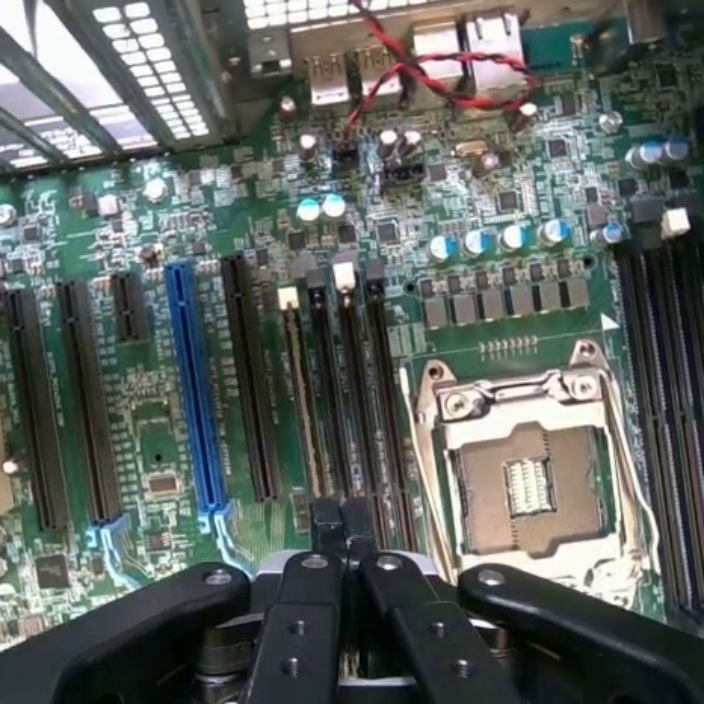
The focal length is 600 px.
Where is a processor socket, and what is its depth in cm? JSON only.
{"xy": [528, 487], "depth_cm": 21.8}
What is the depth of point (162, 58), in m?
0.150
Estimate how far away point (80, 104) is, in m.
0.176
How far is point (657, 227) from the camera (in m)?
0.199
